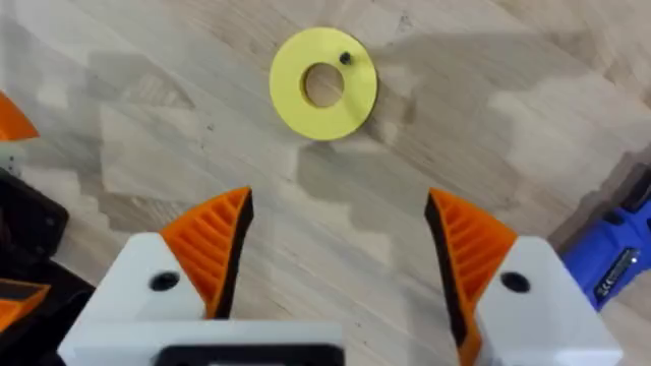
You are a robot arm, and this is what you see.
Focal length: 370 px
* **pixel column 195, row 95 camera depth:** 34.0 centimeters
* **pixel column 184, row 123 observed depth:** 35.0 centimeters
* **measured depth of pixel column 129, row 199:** 38.4 centimeters
